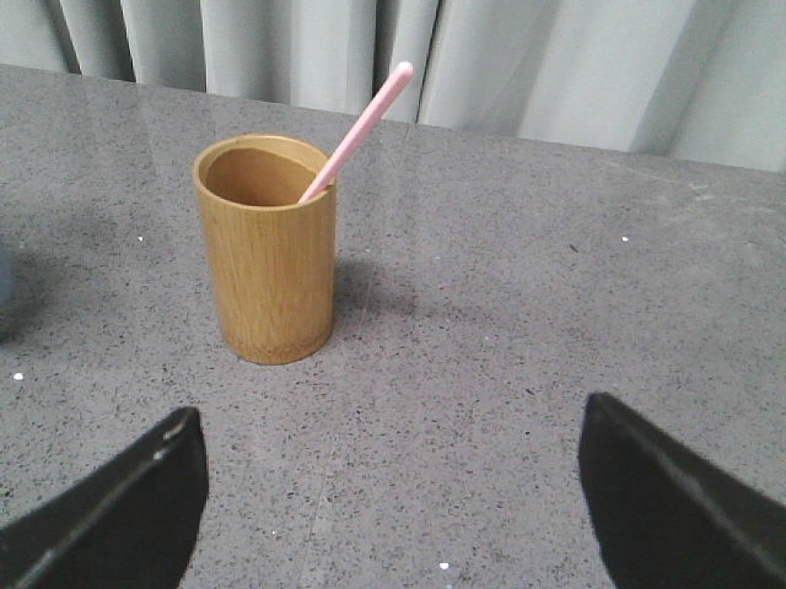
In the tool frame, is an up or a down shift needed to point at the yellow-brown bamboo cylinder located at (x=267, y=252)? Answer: Down.
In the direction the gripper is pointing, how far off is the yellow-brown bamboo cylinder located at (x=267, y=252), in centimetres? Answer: 22.2 centimetres.
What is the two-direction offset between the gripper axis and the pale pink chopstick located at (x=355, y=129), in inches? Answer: Left: 0.8 inches, then up: 1.4 inches.
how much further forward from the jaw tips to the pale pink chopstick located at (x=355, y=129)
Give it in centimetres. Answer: 21.3 centimetres.
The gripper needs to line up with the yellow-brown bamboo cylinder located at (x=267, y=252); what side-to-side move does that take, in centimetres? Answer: Left: 7.2 centimetres.
